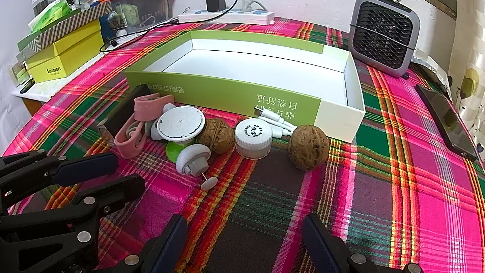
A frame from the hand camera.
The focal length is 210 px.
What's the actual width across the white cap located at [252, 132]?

26 mm

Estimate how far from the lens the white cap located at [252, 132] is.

147 mm

